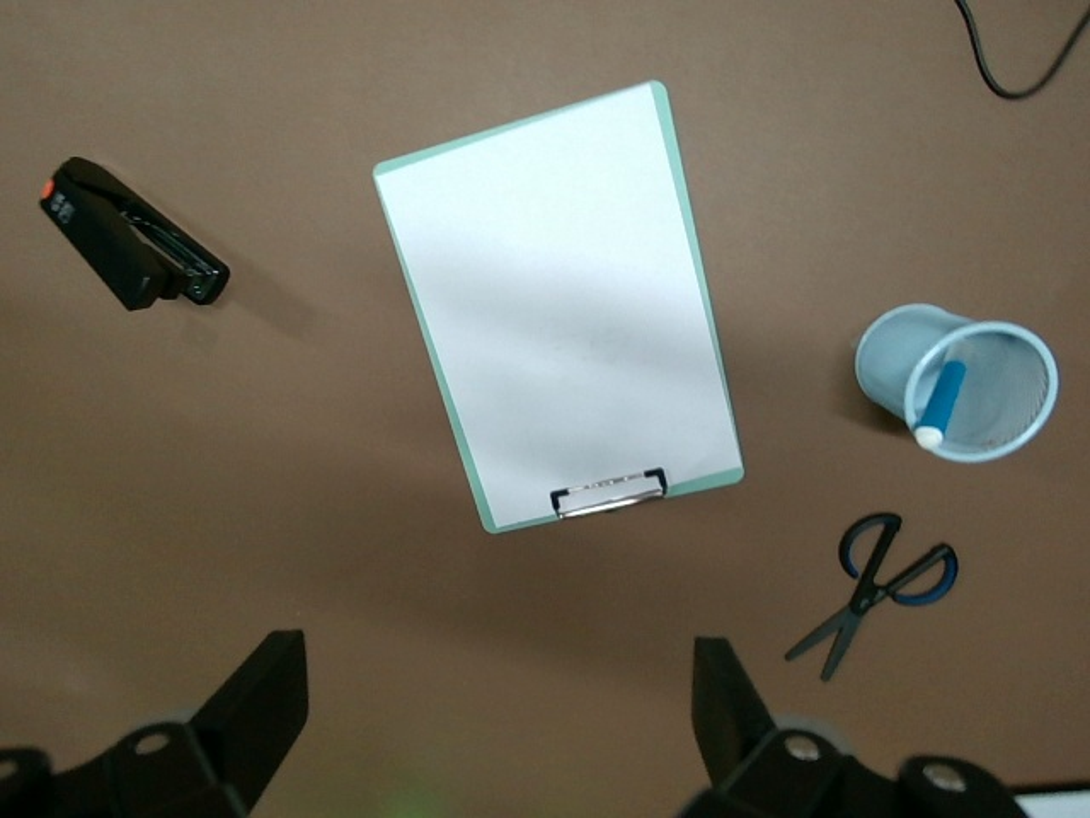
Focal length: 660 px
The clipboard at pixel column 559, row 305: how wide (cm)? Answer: 22.2cm.
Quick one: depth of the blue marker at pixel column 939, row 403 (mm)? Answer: 423mm.
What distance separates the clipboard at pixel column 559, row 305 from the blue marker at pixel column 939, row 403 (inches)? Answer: 10.6in.
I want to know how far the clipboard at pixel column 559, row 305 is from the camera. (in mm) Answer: 509mm.
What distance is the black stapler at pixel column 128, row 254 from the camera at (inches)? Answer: 17.5in.
